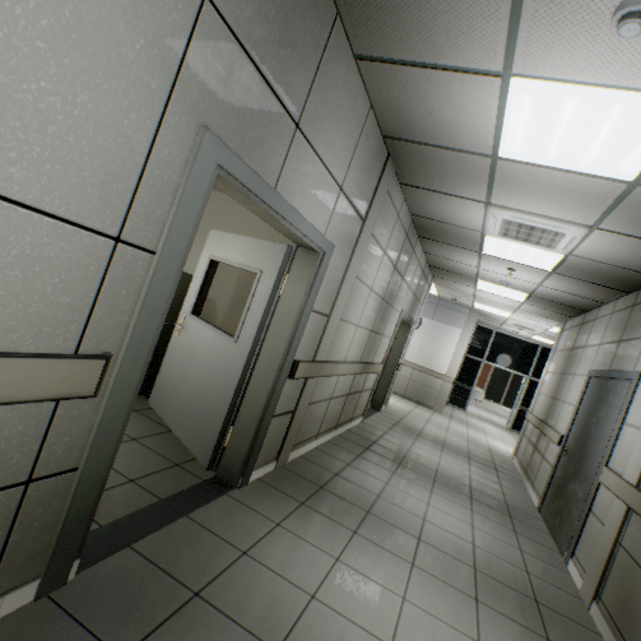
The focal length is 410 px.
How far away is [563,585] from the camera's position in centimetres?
379

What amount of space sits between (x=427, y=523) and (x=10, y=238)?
416 cm

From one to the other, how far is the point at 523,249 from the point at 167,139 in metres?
4.87

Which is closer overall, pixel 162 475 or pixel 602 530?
pixel 162 475

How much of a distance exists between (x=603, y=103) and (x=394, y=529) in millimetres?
3546

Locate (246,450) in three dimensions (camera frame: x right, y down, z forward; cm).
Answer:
(-60, 107, 335)

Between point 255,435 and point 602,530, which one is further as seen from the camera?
point 602,530

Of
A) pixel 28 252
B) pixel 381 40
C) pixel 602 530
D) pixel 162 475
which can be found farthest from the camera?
pixel 602 530

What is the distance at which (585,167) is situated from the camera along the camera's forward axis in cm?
300

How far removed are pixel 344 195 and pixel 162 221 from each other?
1.96m

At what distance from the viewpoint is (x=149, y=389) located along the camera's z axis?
4.60 m

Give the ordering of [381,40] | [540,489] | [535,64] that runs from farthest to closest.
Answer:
[540,489] > [381,40] > [535,64]

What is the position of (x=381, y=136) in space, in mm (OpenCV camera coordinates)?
(559, -1666, 3704)

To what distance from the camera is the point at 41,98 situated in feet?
3.93

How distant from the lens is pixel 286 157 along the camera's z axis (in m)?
2.43

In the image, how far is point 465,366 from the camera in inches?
603

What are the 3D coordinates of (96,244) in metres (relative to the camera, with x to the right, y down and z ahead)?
(-0.83, -0.28, 1.51)

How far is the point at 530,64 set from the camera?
2235mm

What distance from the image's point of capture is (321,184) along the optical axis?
2.96 meters

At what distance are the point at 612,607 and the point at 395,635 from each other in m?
2.10

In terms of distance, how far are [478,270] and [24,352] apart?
714 centimetres

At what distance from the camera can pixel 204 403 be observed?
371 centimetres
